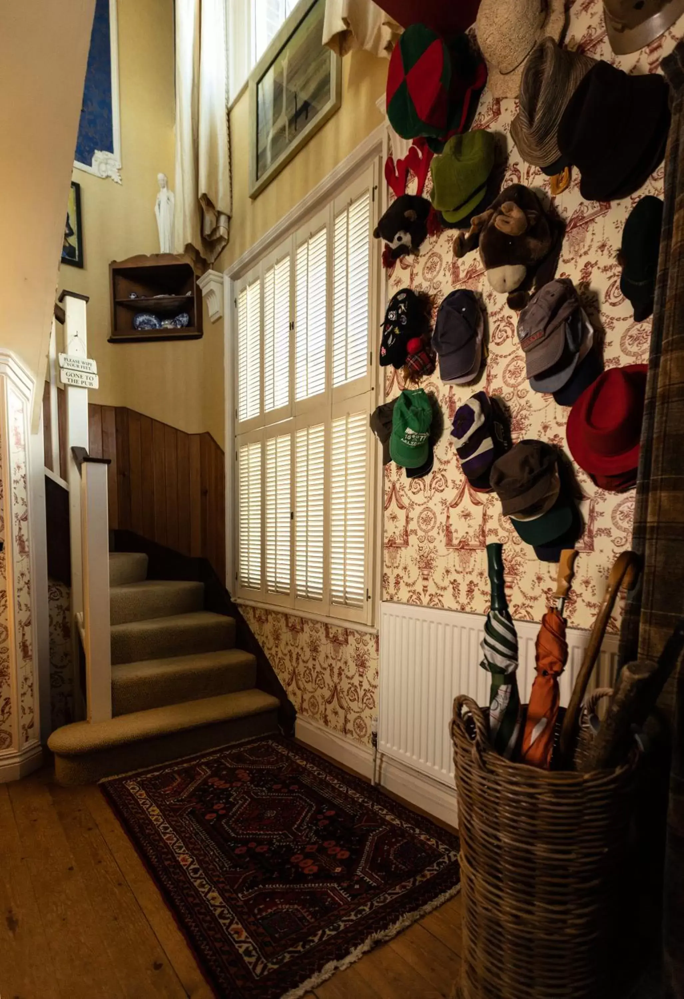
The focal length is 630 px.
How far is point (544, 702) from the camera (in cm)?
124.6
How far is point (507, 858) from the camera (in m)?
1.17
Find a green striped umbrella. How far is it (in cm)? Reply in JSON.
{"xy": [500, 661], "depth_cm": 127.5}
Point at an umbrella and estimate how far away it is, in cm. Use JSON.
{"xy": [548, 674], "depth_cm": 125.3}
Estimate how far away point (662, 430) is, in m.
1.32
